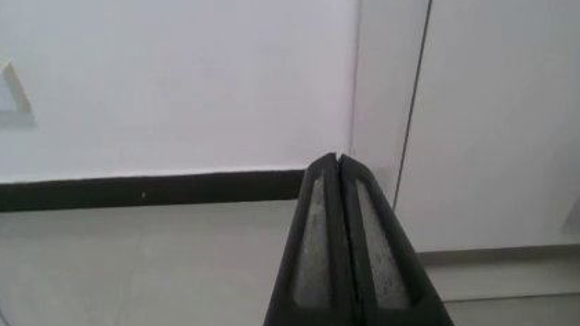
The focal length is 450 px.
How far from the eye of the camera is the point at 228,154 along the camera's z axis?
860 mm

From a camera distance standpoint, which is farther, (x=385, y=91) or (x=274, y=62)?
(x=274, y=62)

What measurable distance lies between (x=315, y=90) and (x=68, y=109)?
1.401ft

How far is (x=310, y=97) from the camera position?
2.632ft

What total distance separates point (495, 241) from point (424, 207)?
152mm

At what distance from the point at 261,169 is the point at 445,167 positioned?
16.09 inches

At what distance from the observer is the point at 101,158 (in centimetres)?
84.4

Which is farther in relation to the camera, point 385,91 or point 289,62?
point 289,62

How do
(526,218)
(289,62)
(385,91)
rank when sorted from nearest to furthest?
(385,91)
(526,218)
(289,62)

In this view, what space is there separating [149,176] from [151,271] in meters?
0.18

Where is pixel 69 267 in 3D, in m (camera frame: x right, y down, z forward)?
(-0.402, 0.190, 0.811)

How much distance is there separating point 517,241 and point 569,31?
1.095 ft

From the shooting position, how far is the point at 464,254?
2.590 feet

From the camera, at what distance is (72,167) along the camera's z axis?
85.1 cm

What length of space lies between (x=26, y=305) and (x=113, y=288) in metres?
0.14

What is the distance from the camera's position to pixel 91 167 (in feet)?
2.80

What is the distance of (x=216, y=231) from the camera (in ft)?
2.85

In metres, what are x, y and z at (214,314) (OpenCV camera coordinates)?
(-0.129, 0.256, 0.748)

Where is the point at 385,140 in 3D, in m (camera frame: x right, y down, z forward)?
(0.119, -0.028, 0.566)

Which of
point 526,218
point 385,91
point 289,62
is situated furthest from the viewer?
point 289,62

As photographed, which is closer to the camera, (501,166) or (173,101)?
(501,166)

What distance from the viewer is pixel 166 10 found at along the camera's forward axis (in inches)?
27.65

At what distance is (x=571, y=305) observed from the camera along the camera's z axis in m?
0.77
